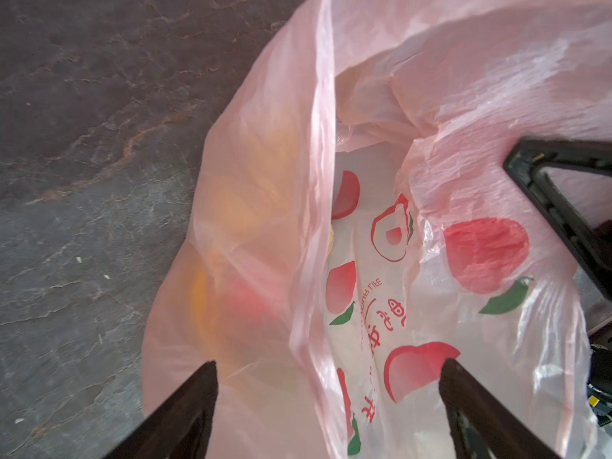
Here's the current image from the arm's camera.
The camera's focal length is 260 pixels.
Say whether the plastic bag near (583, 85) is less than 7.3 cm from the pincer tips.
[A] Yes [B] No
B
